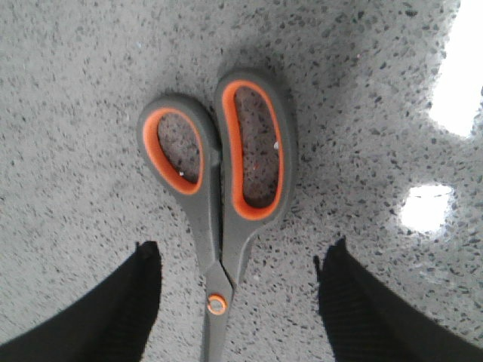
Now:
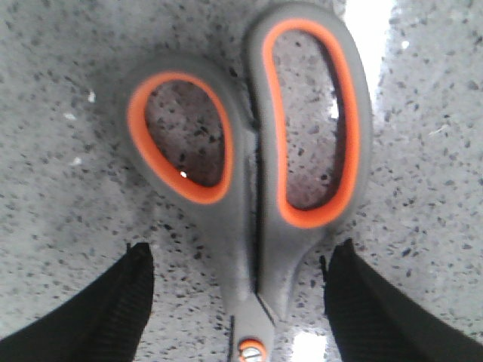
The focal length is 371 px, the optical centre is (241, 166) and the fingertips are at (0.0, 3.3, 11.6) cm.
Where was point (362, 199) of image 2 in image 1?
[295, 205]
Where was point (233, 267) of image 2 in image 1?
[205, 241]
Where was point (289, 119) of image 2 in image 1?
[247, 143]
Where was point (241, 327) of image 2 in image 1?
[211, 285]
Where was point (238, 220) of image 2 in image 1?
[207, 209]
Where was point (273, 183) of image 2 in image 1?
[229, 187]
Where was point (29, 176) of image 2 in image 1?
[90, 164]
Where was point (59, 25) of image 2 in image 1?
[111, 73]
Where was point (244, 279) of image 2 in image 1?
[212, 250]
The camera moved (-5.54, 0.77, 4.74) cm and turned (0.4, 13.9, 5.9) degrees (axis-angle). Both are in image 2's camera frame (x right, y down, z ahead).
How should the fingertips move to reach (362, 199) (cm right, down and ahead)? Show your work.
In image 1: (295, 205)
Lens distortion: small
Corrected for the turn = (295, 205) rotated by (-0.4, -13.9, -5.9) degrees = (209, 206)
Shift in x = 209 - 362 = -153 px
Pixels from centre = 209 - 241 = -32 px
Depth = (focal length * move right - pixels from centre * move ahead) / shift = (371 * (-5.54) - (-32) * 4.74) / (-153) = (-2055.34 - (-151.68)) / (-153) = -1903.66 / (-153) = 12.4 cm
Right of the camera = (x - centre x) * depth / focal length = (362 - 241) * 12.4 / 371 = 4.0 cm
Down from the camera = (y - centre y) * depth / focal length = (199 - 166) * 12.4 / 371 = 1.1 cm
Offset = (right, down, depth) - fingertips = (4.0, 1.1, 12.4) - (0.0, 3.3, 11.6) = (4.0, -2.2, 0.8) cm
Is that point where the fingertips would close? no
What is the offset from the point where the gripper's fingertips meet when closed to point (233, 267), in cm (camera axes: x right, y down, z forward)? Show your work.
In image 1: (205, 241)
Lens distortion: small
Corrected for the turn = (205, 241) rotated by (-0.4, -13.9, -5.9) degrees = (119, 256)
Shift in x = 119 - 233 = -114 px
Pixels from centre = 119 - 241 = -122 px
Depth = (focal length * move right - pixels from centre * move ahead) / shift = (371 * (-5.54) - (-122) * 4.74) / (-114) = (-2055.34 - (-578.28)) / (-114) = -1477.06 / (-114) = 13.0 cm
Right of the camera = (x - centre x) * depth / focal length = (233 - 241) * 13.0 / 371 = -0.3 cm
Down from the camera = (y - centre y) * depth / focal length = (267 - 166) * 13.0 / 371 = 3.5 cm
Offset = (right, down, depth) - fingertips = (-0.3, 3.5, 13.0) - (0.0, 3.3, 11.6) = (-0.3, 0.2, 1.4) cm
Is that point where the fingertips would close? maybe
